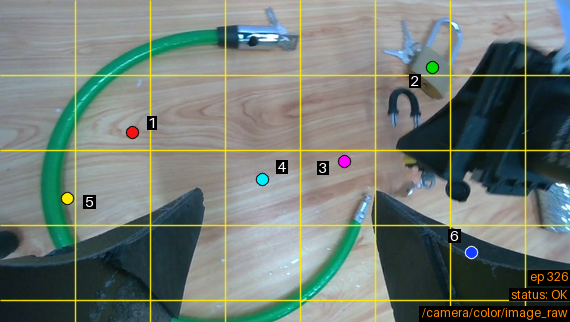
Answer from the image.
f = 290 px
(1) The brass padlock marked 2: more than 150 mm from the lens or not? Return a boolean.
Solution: True
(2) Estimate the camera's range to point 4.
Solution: Approximately 284 mm
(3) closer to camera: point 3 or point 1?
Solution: Point 1
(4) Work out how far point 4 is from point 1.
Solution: Approximately 122 mm
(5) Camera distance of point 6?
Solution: Approximately 76 mm
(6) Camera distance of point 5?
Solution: Approximately 226 mm
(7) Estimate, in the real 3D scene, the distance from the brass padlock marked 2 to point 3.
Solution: Approximately 169 mm
